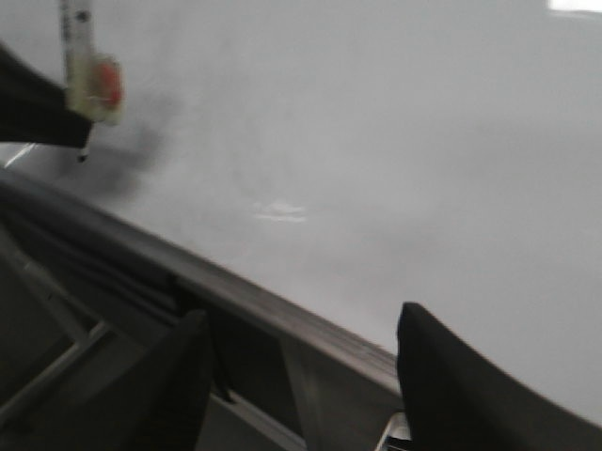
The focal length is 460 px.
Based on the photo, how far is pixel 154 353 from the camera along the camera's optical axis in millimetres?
90

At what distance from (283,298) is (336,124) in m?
0.12

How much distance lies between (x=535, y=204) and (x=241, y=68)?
8.17 inches

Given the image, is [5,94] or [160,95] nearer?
[5,94]

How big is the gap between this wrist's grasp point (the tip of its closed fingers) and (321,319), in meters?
0.18

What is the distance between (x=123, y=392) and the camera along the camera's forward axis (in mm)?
77

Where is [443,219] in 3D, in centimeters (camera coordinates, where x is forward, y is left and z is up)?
(25.4, -7.6, -0.2)

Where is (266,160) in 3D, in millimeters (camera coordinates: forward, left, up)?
(311, 26, 38)

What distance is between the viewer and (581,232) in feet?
0.73

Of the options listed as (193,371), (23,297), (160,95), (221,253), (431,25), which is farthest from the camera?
(23,297)

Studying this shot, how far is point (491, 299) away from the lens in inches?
9.58

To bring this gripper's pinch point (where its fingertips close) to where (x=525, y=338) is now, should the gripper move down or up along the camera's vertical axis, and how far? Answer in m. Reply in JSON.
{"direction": "down", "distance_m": 0.031}

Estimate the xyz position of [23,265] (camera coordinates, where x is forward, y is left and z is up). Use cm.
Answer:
(100.6, 61.0, -10.8)

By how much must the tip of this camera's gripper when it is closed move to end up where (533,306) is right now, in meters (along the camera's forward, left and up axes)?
(0.116, -0.114, -0.014)

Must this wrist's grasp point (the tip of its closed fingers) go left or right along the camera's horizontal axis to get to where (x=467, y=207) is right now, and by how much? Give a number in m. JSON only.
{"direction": "right", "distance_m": 0.086}

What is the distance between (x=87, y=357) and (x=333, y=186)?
1.29 metres

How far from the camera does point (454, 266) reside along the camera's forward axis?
25.2cm

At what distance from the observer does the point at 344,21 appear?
0.28 metres

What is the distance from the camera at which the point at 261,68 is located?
314mm

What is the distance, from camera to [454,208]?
25.1 centimetres

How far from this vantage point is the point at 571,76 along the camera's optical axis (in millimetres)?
224

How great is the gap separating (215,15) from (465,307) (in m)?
0.26

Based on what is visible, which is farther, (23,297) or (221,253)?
(23,297)

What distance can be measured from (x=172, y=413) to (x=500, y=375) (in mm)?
59

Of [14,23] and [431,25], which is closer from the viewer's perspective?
[431,25]

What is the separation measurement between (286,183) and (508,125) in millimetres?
137

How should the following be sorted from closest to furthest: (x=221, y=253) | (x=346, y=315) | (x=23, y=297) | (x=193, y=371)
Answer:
1. (x=193, y=371)
2. (x=346, y=315)
3. (x=221, y=253)
4. (x=23, y=297)
